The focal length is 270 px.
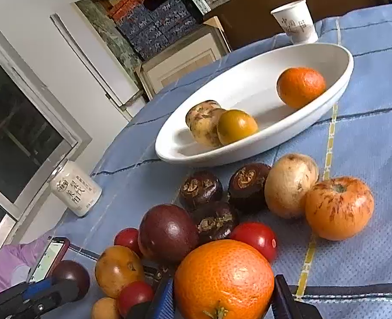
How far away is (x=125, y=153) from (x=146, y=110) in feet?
0.677

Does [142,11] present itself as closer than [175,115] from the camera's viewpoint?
No

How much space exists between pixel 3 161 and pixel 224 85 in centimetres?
132.7

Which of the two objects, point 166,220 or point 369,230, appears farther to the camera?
point 166,220

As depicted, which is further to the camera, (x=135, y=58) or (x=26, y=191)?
(x=135, y=58)

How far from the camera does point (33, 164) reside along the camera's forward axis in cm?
129.8

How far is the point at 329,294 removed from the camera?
0.112m

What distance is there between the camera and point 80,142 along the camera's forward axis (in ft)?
4.868

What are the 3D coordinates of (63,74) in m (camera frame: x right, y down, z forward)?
(-0.788, -0.534, 1.393)

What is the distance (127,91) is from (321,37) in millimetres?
1456

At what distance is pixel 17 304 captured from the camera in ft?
0.640

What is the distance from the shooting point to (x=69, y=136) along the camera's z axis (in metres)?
1.460

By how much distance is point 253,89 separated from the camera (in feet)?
1.225

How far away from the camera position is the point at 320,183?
5.45 inches

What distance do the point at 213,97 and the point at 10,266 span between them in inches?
35.41

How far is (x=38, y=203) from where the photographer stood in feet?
3.917

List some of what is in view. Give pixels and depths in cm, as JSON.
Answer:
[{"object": "large orange", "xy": [223, 292], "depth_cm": 9.3}, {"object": "striped orange fruit", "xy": [339, 208], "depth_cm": 11.9}]

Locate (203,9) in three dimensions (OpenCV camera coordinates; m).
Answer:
(0.019, -0.854, 1.325)
